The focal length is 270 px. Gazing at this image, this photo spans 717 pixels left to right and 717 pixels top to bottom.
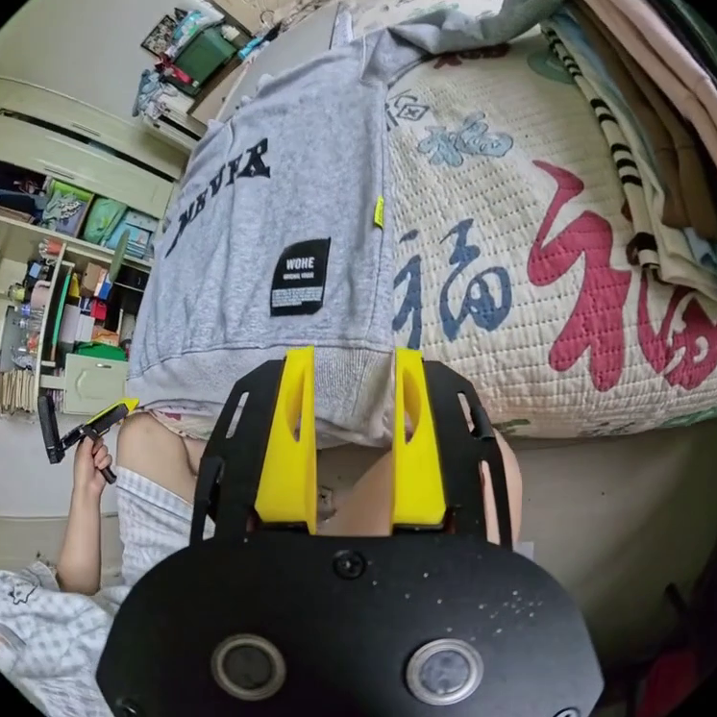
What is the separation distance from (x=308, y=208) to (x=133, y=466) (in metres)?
0.635

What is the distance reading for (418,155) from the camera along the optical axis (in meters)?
0.244

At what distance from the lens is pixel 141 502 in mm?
413

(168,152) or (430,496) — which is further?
(168,152)

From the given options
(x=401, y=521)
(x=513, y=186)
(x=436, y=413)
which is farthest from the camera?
(x=513, y=186)

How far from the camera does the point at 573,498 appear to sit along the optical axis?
1.756ft

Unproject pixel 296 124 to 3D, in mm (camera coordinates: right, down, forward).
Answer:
(-104, -397, 355)

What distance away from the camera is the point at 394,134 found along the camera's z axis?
265 mm

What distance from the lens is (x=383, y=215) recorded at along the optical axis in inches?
9.83

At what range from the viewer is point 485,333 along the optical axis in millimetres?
195

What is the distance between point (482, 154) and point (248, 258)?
0.297 m

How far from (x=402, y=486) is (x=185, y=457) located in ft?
2.202

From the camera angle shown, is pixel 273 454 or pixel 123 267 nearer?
pixel 273 454

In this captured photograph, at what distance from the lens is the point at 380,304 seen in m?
0.235

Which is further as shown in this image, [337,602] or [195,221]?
[195,221]

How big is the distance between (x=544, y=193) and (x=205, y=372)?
17.45 inches

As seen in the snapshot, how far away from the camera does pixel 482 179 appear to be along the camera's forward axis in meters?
0.204

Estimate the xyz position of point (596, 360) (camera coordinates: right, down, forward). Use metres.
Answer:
(0.180, 0.002, 0.159)

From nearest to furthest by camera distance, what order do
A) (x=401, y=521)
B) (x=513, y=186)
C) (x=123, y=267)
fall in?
(x=401, y=521), (x=513, y=186), (x=123, y=267)

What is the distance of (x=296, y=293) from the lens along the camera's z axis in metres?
0.276

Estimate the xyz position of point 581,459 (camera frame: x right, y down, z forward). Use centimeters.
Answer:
(59.0, 26.6, 54.4)

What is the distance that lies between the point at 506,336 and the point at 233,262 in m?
0.341

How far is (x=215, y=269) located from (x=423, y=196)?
0.304 m
